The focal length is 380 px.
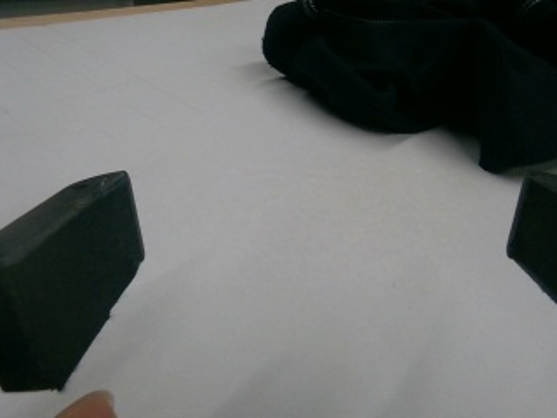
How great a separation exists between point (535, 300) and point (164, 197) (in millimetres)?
177

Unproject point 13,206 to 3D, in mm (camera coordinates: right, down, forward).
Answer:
(-116, -1, 173)

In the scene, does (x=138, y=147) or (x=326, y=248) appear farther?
(x=138, y=147)

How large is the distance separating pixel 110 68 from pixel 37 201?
0.532ft

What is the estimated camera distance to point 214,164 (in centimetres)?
21.1

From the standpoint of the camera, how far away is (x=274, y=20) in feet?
0.979

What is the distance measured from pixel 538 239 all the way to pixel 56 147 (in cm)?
22.5

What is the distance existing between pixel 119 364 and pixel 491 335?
0.136m

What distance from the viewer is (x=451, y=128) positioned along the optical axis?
0.285m

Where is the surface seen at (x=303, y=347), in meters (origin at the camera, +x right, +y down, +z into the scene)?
(0.009, 0.049, 0.132)

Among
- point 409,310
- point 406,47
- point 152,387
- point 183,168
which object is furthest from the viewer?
point 406,47

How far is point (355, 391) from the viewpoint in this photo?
0.122 m

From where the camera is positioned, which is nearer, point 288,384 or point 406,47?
point 288,384

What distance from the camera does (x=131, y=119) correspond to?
0.242 meters

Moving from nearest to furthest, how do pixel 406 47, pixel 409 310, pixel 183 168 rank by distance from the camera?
pixel 409 310, pixel 183 168, pixel 406 47

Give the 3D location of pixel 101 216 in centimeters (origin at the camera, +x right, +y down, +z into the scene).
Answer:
(-3.3, 0.1, 7.4)

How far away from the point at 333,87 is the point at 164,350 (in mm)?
212

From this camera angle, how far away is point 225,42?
0.379 metres

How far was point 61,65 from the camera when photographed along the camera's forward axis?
296 millimetres

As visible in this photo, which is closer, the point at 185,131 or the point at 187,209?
the point at 187,209

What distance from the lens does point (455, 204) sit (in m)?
0.206

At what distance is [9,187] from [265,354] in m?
0.145

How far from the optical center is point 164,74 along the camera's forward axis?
0.991ft
